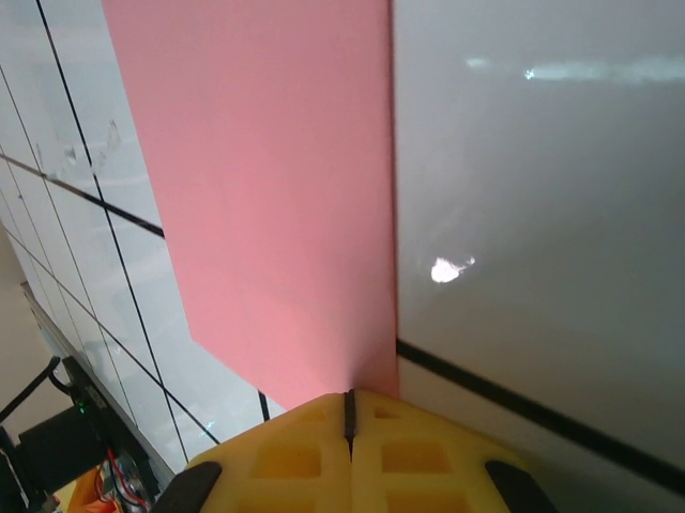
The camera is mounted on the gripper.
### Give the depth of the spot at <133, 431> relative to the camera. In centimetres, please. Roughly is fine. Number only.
36

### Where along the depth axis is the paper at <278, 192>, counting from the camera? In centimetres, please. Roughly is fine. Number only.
9

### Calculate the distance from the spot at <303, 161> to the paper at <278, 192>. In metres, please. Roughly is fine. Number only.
0.01

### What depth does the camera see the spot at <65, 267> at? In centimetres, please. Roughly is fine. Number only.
30

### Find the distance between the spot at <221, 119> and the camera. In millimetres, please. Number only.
92

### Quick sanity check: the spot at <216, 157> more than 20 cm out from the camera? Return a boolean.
false

